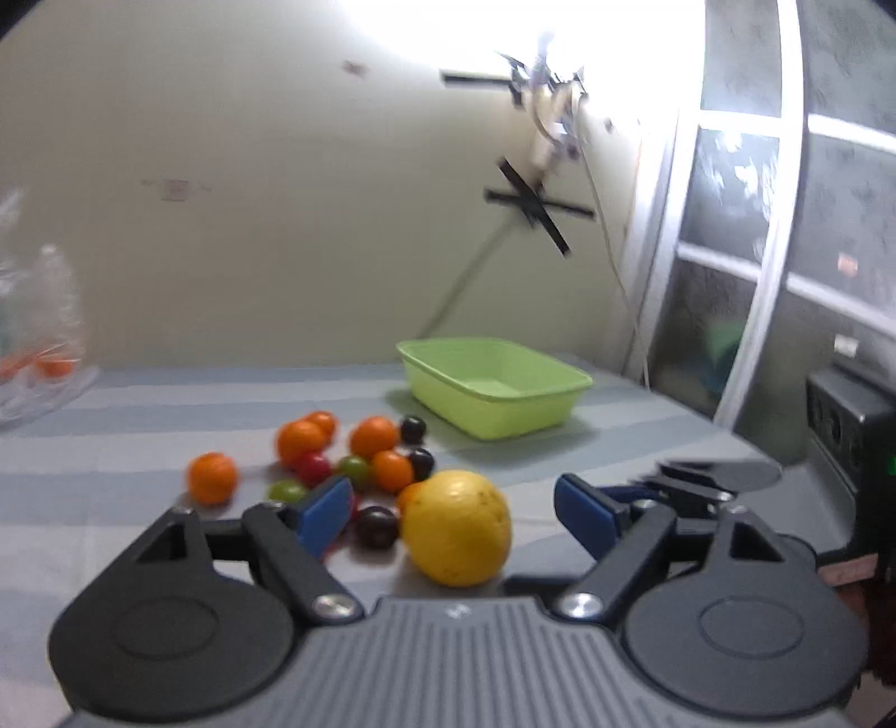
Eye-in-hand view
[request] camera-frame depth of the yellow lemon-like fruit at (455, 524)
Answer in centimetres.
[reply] 21.4cm
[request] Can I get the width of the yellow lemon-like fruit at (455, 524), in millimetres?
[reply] 61mm
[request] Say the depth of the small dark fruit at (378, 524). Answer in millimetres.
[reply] 244mm
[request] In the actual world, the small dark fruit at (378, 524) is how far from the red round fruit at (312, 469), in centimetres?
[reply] 7.3cm
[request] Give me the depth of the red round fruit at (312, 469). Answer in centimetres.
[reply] 28.4cm
